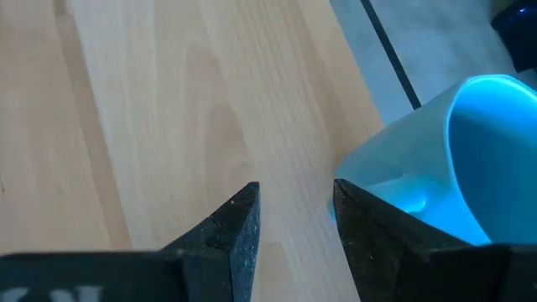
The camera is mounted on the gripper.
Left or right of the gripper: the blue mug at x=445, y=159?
My answer: right.
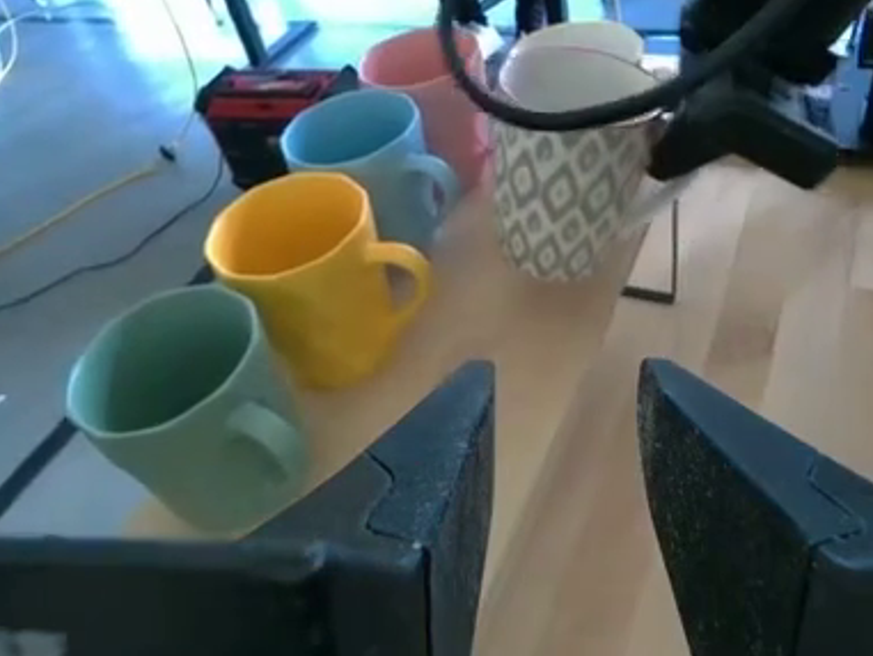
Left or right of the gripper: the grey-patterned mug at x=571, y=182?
My answer: right.
